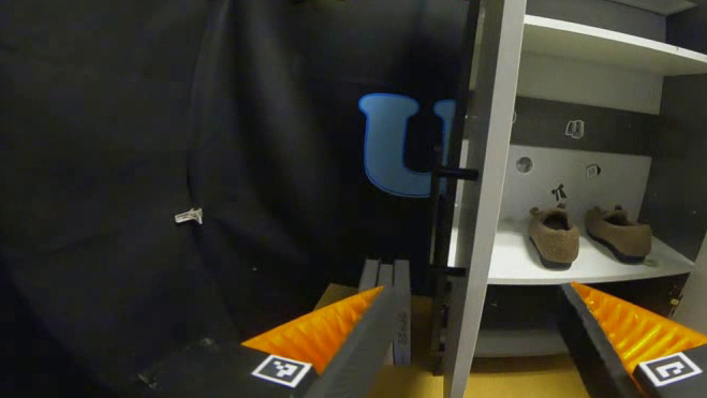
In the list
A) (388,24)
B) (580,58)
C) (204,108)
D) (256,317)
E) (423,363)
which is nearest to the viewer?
(580,58)

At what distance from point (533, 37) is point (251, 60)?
764 millimetres

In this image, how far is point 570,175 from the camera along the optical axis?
2.179 feet

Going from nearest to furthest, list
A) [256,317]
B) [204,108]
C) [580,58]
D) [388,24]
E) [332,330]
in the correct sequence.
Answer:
[332,330] → [580,58] → [388,24] → [204,108] → [256,317]

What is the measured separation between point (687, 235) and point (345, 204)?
88.2 cm

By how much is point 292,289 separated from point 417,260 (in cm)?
45.3

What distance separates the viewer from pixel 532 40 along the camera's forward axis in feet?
1.561

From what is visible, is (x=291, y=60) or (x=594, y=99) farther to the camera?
(x=291, y=60)

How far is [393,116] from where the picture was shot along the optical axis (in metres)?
0.908

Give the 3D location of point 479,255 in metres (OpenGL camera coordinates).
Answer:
(0.089, -0.050, -0.241)

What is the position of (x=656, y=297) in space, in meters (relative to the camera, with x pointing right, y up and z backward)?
(0.625, -0.305, -0.524)

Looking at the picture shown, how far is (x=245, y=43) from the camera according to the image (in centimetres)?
88.9

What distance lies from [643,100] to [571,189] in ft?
1.011

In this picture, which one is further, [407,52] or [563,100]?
[407,52]

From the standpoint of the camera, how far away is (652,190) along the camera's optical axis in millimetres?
582

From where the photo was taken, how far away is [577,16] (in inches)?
20.78

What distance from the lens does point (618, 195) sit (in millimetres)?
645

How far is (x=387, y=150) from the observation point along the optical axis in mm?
945

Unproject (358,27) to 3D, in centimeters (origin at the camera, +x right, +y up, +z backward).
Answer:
(-1.5, 52.0, -83.6)

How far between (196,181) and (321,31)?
627mm

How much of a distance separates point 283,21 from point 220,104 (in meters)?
0.335

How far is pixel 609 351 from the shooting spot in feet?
0.260

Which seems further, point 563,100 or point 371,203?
point 371,203
